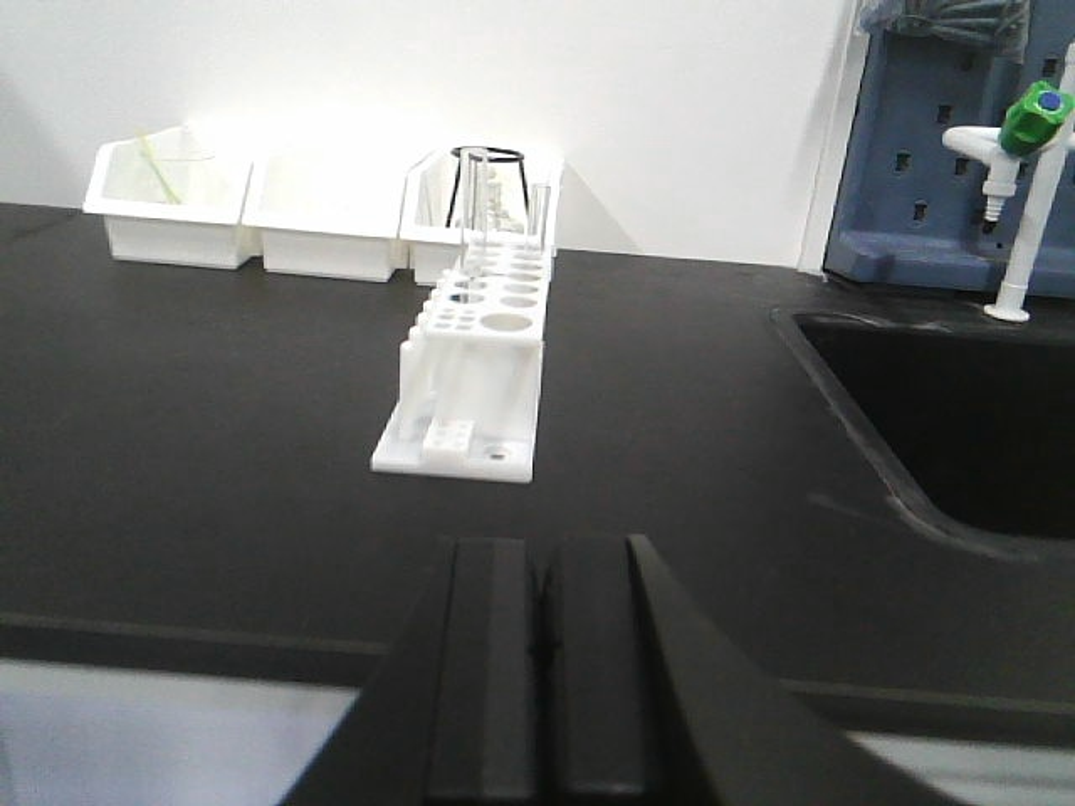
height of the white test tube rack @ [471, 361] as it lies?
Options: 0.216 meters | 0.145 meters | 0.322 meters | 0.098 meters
0.098 meters
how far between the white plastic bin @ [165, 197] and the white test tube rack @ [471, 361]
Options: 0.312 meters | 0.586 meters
0.586 meters
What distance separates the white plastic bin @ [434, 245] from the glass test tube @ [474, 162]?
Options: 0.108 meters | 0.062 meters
0.108 meters
